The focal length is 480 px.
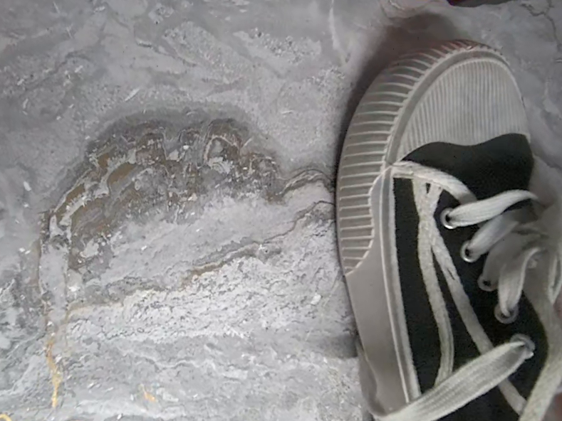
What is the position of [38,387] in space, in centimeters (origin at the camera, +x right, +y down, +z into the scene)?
(-10.4, 7.1, 18.4)

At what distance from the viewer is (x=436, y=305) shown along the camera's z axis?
8.84 inches

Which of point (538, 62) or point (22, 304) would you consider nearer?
point (22, 304)

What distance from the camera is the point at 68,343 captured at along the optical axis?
19.1 centimetres

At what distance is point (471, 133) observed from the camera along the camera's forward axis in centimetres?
25.2

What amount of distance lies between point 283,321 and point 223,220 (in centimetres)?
5.7

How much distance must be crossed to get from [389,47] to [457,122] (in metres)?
0.06

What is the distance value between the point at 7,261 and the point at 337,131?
0.569ft

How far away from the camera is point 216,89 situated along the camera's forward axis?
23.1cm

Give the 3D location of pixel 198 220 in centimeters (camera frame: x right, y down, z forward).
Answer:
(-4.0, 0.4, 22.3)

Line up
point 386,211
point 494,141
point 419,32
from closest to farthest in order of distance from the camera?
point 386,211, point 494,141, point 419,32

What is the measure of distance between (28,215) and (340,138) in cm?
16.0

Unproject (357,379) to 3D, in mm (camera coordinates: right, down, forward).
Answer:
(38, 84, 262)

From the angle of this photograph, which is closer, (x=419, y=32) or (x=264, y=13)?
(x=264, y=13)

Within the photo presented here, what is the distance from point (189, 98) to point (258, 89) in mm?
36

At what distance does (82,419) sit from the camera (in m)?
0.19

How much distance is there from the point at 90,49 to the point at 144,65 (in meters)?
0.02

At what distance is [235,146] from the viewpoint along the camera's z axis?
23.5 centimetres

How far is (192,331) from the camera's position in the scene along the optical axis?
8.63 inches

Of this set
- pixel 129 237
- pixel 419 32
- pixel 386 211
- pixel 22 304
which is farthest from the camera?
pixel 419 32

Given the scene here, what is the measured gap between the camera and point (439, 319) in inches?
8.80

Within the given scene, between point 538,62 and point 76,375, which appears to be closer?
point 76,375

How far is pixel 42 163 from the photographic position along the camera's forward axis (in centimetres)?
19.0
